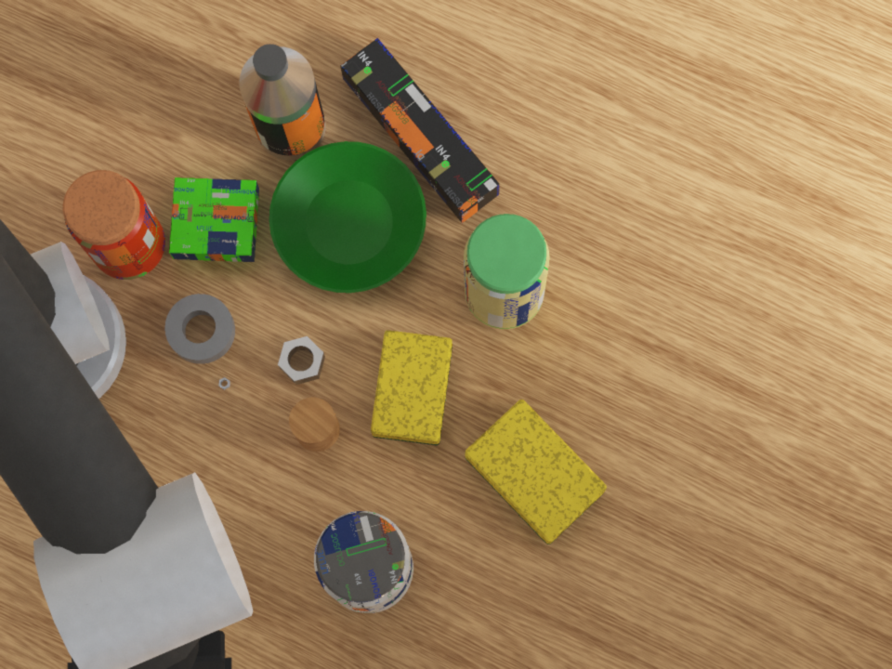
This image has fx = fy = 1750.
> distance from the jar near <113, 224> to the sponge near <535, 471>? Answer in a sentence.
They're about 0.44 metres apart.
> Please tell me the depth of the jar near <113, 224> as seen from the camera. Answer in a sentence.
It's roughly 1.56 metres from the lens.
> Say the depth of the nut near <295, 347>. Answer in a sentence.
The depth is 1.65 metres.
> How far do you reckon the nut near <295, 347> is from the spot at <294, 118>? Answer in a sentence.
I get 0.22 metres.
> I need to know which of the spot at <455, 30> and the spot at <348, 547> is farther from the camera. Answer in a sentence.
I'd go with the spot at <455, 30>.
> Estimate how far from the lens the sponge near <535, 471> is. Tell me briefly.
1.61 metres from the camera.
